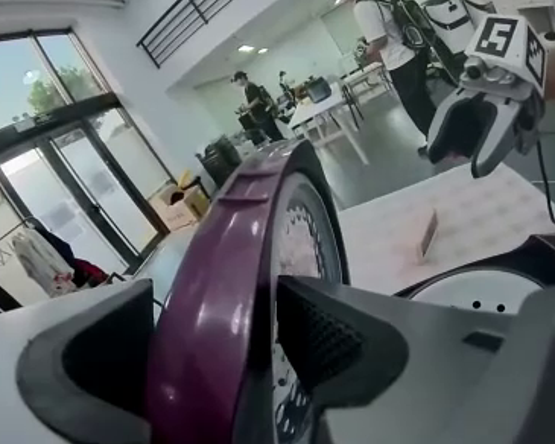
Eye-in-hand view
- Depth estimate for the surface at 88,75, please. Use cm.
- 265.2 cm
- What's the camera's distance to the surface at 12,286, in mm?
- 1418 mm
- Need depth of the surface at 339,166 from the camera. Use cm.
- 277.0 cm
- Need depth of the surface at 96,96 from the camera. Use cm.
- 270.6 cm
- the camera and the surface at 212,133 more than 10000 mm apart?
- no
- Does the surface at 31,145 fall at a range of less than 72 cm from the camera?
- no
